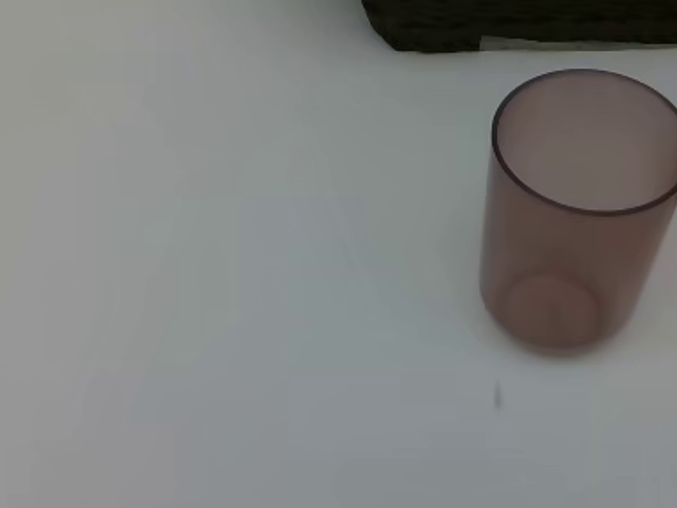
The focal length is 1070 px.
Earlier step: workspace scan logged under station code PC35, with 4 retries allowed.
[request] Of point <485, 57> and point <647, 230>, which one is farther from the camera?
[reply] point <485, 57>
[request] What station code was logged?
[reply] The station code logged was PC35.
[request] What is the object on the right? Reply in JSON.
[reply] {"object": "cup"}
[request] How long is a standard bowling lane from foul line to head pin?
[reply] 60 feet (about 18.3 m)
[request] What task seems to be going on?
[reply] The robot may be about to pick up the cup, though the photo alone doesn't make the task certain.
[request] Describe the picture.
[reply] A translucent pinkish cup stands on a white surface, with part of a dark, textured object at the top edge.
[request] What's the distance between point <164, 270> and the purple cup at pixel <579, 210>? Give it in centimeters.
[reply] 18.9
